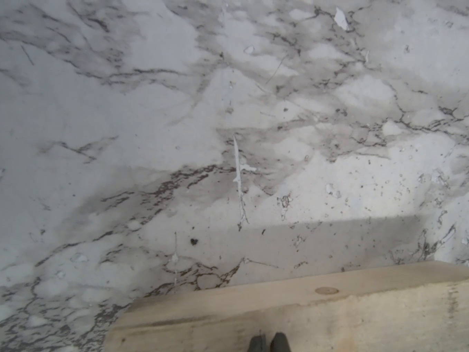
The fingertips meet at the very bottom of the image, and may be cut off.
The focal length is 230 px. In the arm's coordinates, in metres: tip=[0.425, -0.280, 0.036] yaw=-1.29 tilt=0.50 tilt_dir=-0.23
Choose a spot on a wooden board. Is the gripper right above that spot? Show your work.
Wooden board: pixel (420, 314)
Going straight down, the gripper lands at: (250, 314)
Gap right in the image: about 0.067 m
Gap up in the image: about 0.009 m
Image right, in the arm's axes = (cos(yaw), sin(yaw)) = (cos(-1.29), sin(-1.29)) = (0.277, -0.961)
Image up, in the arm's axes = (-sin(yaw), cos(yaw)) = (0.961, 0.277)
Move = gap right * image right + gap up * image up = 0.067 * (0.277, -0.961) + 0.009 * (0.961, 0.277) = (0.027, -0.062) m
New position = tip + move = (0.425, -0.280) + (0.027, -0.062) = (0.452, -0.342) m
Distance to move = sqrt(0.027^2 + (-0.062)^2) = 0.068 m
Lined up (within 0.02 m)? 0.068 >= 0.02, so no
